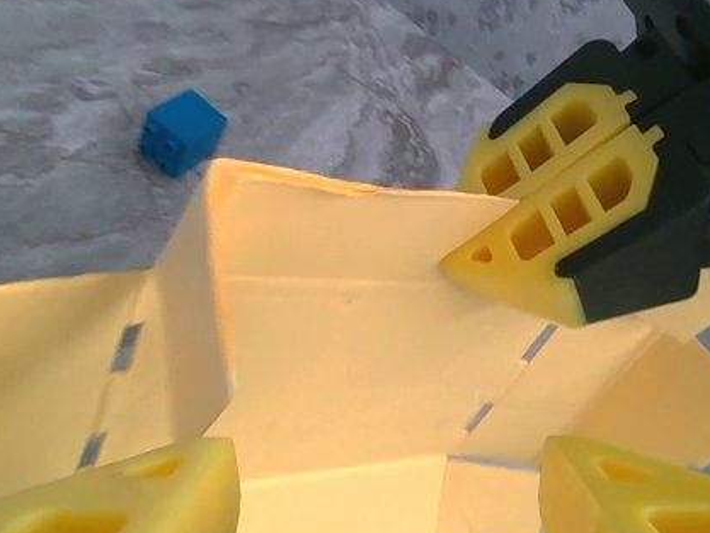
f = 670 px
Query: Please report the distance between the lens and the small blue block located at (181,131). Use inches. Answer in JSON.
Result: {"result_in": 15.3}
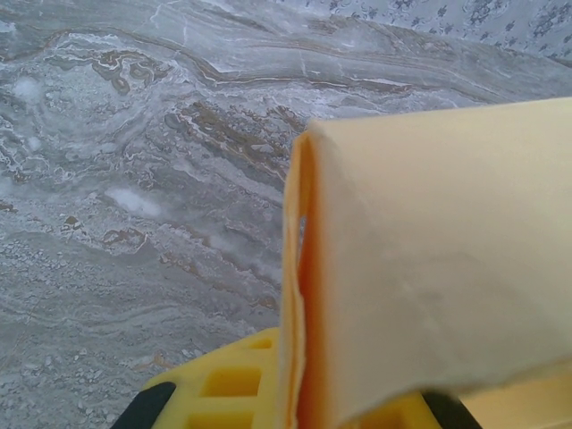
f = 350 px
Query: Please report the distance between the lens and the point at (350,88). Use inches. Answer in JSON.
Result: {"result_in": 12.8}
